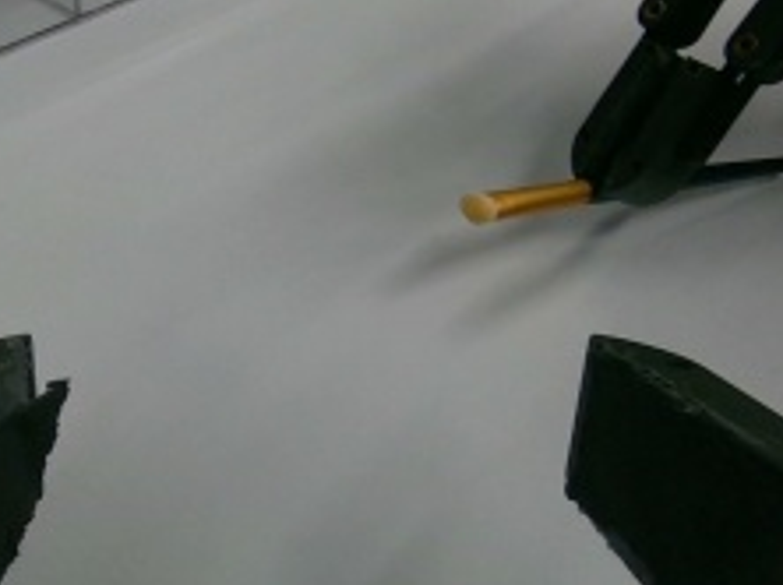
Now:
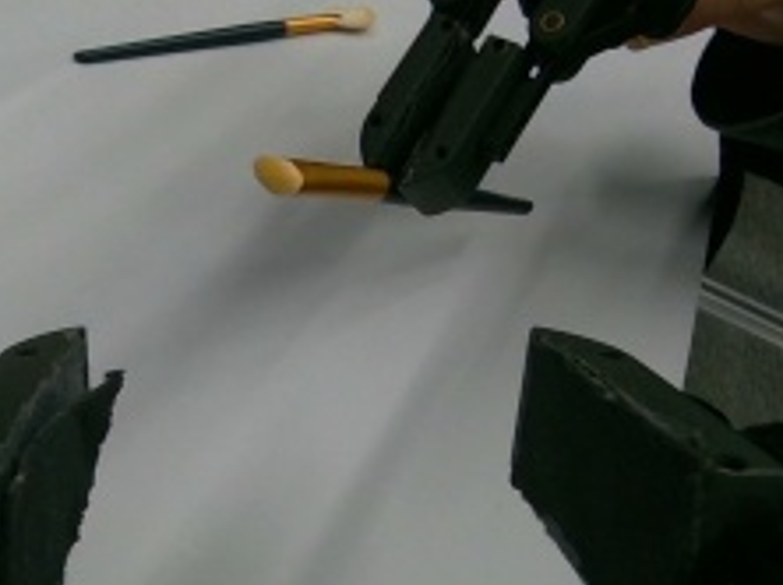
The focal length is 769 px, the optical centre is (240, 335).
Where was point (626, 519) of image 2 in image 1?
on the gripper
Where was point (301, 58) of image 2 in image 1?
out of view
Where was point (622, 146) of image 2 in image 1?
out of view
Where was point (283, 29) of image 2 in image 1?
out of view
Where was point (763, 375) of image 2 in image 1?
out of view
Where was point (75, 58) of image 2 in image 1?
out of view
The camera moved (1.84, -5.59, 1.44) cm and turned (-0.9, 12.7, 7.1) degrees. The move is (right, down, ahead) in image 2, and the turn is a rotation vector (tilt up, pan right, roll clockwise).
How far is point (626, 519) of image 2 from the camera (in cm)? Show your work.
Match in image 1: it moves with the camera, so can't triangulate
Depth by eye ≈ 7.7 cm
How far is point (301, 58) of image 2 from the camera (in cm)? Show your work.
Match in image 1: out of view, so can't triangulate
Depth by eye ≈ 36.7 cm
